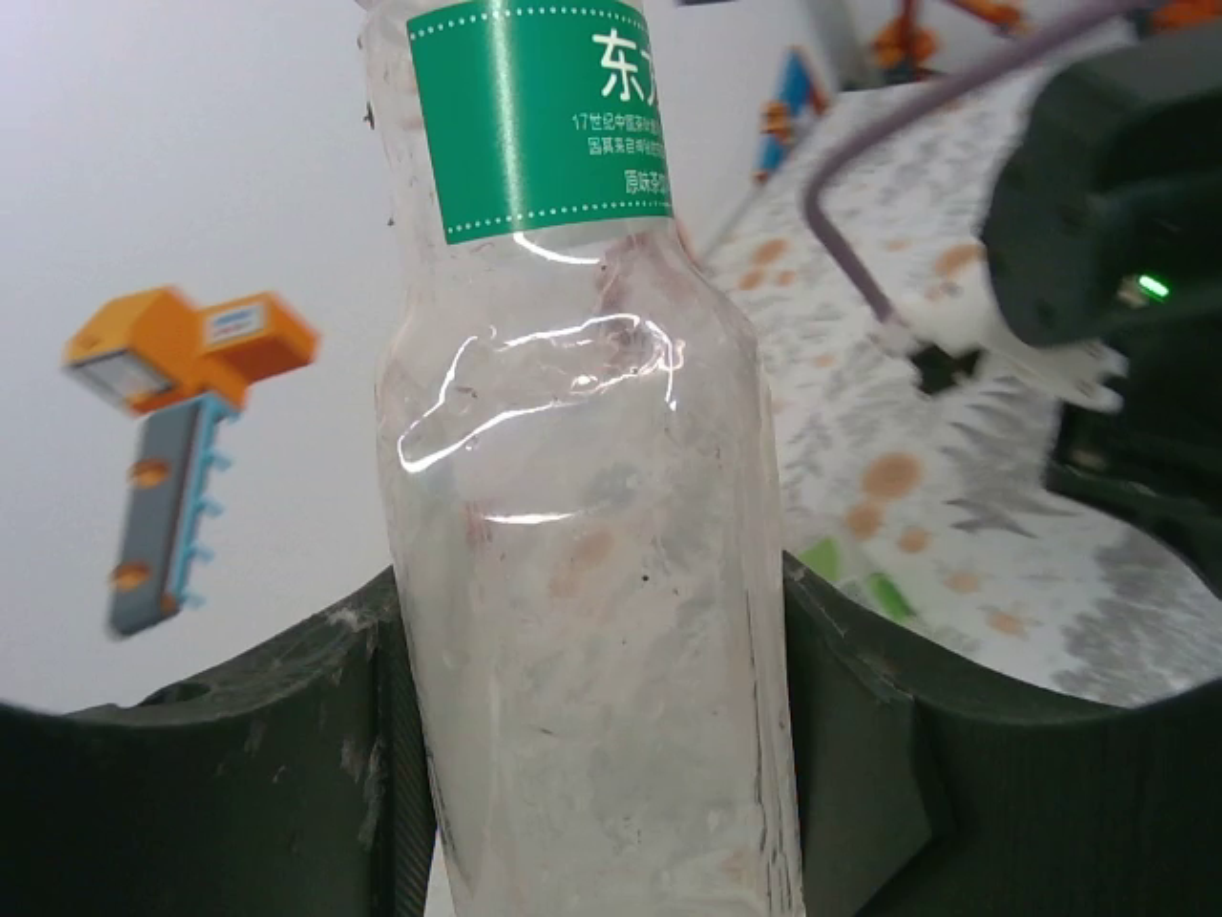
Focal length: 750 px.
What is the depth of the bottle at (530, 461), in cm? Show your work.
True span ≈ 5.2 cm
Opposite edges: (381, 471), (772, 447)
Span in pixels = √((772 − 381)² + (471 − 447)²) = 392 px
Distance from the camera = focal length × true span ÷ span in pixels = 750 × 5.2 ÷ 392 = 9.9 cm
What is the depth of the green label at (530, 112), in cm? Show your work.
True span ≈ 3.0 cm
Opposite edges: (425, 126), (654, 97)
Span in pixels = √((654 − 425)² + (126 − 97)²) = 231 px
Distance from the camera = focal length × true span ÷ span in pixels = 750 × 3.0 ÷ 231 = 9.7 cm
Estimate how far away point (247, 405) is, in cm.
61.2
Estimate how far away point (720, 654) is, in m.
0.10
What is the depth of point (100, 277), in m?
0.53
